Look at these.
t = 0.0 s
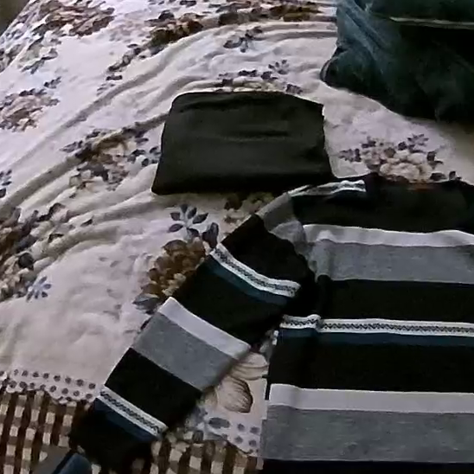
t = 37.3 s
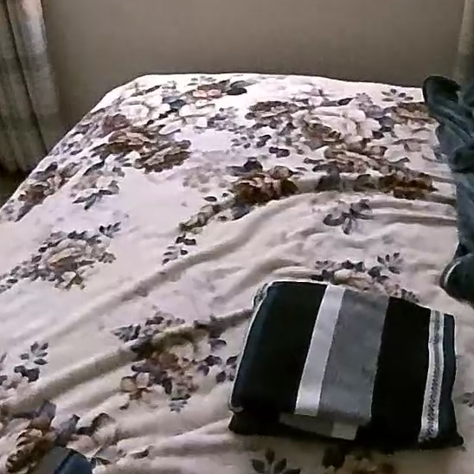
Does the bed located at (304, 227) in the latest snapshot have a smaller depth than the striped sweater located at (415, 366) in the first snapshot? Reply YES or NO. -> NO
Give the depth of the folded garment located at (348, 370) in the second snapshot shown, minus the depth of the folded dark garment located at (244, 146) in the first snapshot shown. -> -20.1 centimeters
